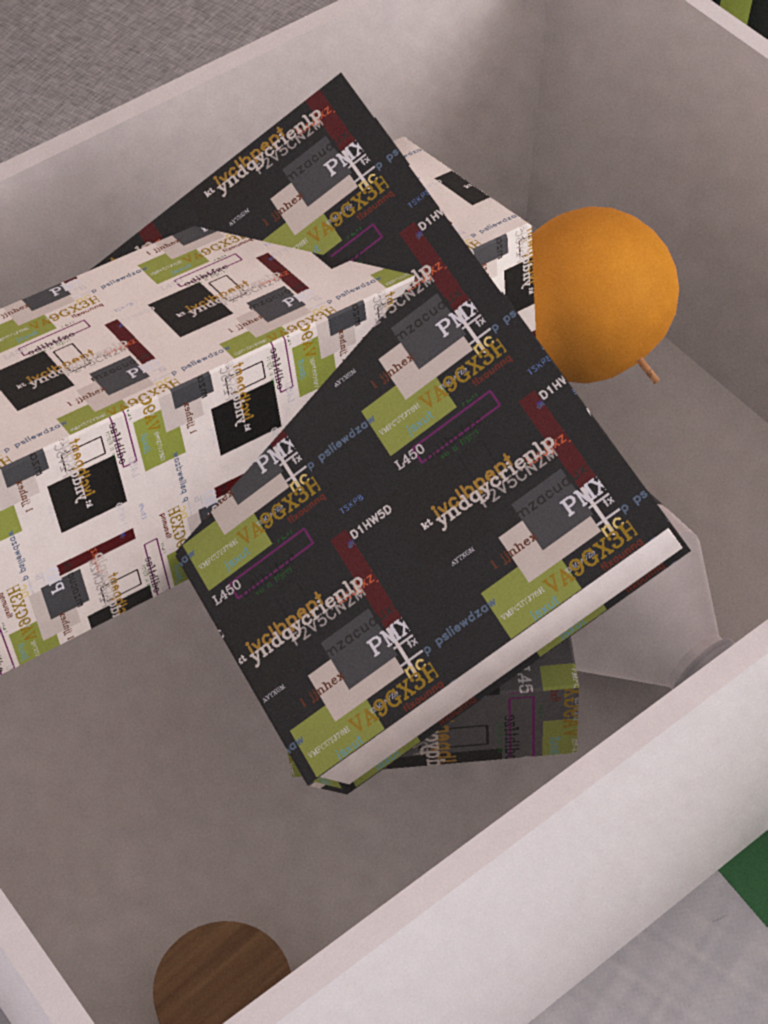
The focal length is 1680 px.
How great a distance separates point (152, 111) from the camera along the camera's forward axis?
595mm

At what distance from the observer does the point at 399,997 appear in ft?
1.485

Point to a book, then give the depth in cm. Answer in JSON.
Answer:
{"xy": [403, 471], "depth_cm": 49.6}

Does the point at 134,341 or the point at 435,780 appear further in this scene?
the point at 435,780

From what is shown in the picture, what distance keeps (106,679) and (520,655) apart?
212 millimetres

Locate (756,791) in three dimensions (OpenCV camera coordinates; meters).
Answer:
(0.125, 0.094, 0.564)

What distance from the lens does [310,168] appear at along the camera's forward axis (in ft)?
1.747

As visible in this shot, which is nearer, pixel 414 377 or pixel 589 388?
pixel 414 377

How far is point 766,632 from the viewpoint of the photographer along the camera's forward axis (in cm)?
46.6

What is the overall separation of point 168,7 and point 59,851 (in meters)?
1.486

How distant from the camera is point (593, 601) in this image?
0.492 m

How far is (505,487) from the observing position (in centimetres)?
48.4

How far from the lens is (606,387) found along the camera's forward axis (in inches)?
29.04

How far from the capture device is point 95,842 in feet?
1.995

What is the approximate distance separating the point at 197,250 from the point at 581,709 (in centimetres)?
23.5

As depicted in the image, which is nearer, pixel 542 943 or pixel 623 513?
pixel 623 513

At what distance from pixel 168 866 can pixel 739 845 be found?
20.5 centimetres

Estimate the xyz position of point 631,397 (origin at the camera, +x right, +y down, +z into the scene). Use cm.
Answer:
(10.8, -5.0, 73.4)
